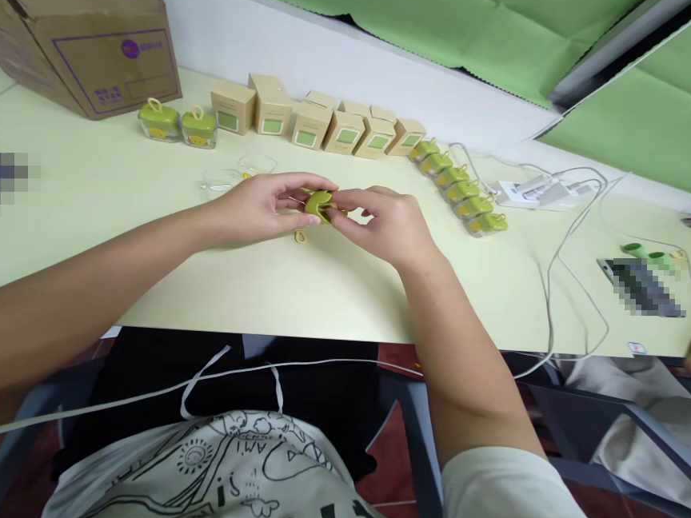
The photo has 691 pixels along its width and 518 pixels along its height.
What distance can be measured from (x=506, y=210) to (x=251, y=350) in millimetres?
655

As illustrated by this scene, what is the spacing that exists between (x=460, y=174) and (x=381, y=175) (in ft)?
0.485

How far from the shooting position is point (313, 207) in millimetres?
274

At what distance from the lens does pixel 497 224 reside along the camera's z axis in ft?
1.477

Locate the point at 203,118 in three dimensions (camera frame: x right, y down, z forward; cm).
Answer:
(-19.7, -25.5, 32.4)

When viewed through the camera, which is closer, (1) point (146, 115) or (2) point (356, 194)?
(2) point (356, 194)

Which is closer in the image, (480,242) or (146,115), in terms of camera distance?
(146,115)

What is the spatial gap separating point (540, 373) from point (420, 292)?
0.779 meters

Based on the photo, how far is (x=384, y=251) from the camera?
10.31 inches

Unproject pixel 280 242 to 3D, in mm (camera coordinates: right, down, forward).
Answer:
(-88, -29, 329)

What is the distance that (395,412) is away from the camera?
0.450 m

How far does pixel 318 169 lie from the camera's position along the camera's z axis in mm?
416

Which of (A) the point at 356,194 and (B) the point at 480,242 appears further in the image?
(B) the point at 480,242

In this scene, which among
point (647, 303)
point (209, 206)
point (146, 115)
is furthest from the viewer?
point (647, 303)

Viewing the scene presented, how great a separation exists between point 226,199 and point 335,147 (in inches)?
11.81

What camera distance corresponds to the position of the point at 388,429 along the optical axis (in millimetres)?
460

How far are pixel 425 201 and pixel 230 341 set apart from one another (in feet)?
1.612

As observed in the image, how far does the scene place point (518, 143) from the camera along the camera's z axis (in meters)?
0.624

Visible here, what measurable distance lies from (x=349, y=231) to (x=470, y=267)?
26.7 centimetres

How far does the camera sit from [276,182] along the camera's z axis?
235 millimetres

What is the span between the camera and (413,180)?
49.6 centimetres

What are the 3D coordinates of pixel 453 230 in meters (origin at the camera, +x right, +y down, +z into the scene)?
(0.187, -0.067, 0.462)

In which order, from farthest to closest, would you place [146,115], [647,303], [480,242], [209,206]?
[647,303], [480,242], [146,115], [209,206]
